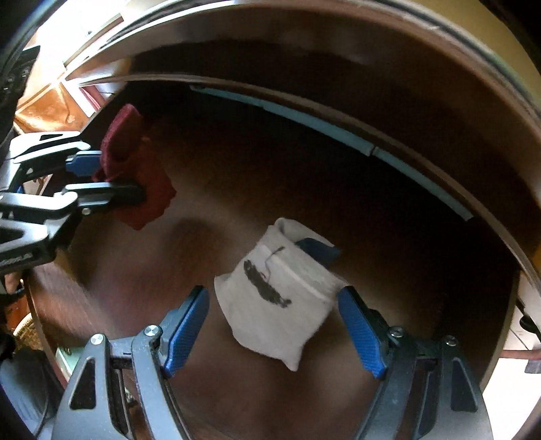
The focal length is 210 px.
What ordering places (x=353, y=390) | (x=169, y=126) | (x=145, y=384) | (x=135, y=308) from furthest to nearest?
(x=169, y=126)
(x=135, y=308)
(x=353, y=390)
(x=145, y=384)

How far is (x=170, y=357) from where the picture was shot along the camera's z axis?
6.3 cm

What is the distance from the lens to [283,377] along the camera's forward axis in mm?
111

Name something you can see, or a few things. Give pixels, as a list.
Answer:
- folded white underwear (280, 298)

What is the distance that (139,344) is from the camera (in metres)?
0.060

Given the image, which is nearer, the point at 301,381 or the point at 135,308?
the point at 301,381

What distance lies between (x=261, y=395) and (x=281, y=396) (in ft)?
0.046

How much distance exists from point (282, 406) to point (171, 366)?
0.092 m

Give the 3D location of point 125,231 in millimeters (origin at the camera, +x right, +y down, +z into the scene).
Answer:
(-135, -2, 154)

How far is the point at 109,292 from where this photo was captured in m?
0.138

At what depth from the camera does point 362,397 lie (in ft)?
0.327

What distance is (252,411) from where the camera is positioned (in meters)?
0.104

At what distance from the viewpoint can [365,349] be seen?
75 mm

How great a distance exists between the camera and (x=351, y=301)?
0.097 metres

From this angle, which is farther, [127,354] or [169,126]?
[169,126]

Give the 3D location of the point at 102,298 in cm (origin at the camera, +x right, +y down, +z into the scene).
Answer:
(-15.9, 6.0, 13.7)
